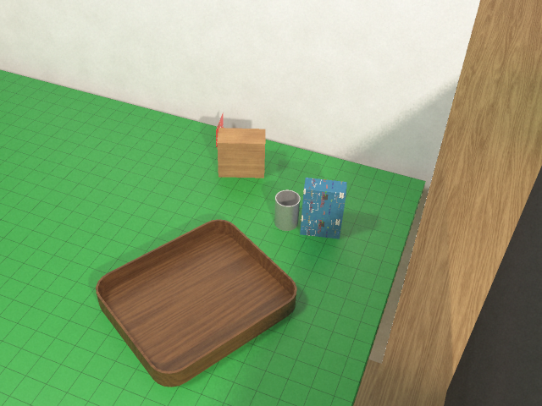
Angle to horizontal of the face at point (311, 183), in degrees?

0°

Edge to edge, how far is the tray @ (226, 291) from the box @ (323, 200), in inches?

4.2 inches

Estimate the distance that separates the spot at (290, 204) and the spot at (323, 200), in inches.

4.1 inches

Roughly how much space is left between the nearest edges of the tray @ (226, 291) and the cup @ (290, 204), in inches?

3.3 inches

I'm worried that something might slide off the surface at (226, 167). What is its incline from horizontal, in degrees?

90°

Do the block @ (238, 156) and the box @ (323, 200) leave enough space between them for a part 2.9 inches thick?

yes

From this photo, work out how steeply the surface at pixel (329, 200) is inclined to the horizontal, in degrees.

90°

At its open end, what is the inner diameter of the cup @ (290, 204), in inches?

1.7 inches

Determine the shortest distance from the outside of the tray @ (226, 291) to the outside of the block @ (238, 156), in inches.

6.6 inches

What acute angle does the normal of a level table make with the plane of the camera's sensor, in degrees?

43°

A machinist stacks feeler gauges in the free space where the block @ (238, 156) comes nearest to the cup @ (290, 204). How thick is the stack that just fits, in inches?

4.7 inches

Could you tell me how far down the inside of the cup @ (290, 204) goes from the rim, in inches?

2.3 inches

